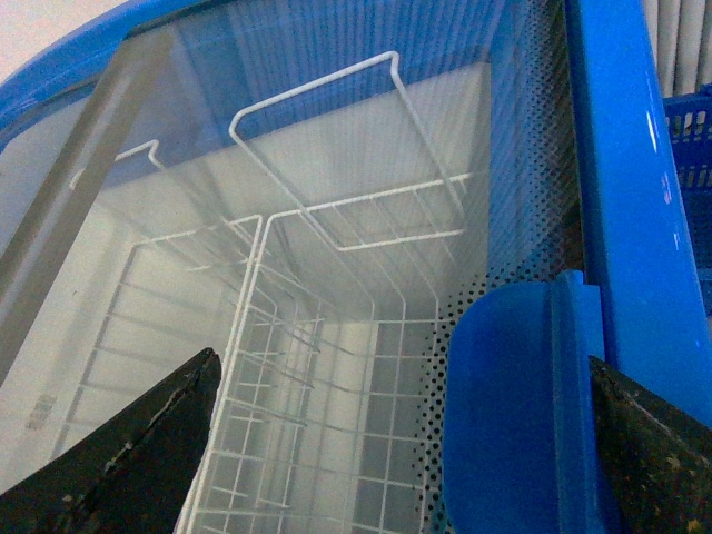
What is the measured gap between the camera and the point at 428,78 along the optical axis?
266 millimetres

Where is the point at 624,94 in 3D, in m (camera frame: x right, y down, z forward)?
(0.090, -0.060, 0.148)

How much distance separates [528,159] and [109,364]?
0.46 meters

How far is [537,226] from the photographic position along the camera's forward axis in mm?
149

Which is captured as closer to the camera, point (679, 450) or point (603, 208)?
point (679, 450)

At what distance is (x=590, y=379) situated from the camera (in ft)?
0.31

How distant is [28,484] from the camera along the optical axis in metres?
0.06

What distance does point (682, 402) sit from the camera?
101mm

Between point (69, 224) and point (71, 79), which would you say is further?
point (71, 79)

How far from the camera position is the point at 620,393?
8.4 centimetres

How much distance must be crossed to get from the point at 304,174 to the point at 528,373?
297mm

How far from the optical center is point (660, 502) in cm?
7.5

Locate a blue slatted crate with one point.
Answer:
[690,134]

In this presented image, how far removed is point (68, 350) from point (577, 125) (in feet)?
1.55

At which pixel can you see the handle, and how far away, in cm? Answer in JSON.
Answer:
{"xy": [512, 413], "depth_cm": 10.9}

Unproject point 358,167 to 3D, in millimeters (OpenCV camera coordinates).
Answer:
(2, -84, 351)

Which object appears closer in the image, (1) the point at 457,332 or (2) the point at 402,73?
(1) the point at 457,332

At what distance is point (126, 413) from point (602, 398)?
91 mm

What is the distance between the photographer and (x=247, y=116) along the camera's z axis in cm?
33.3
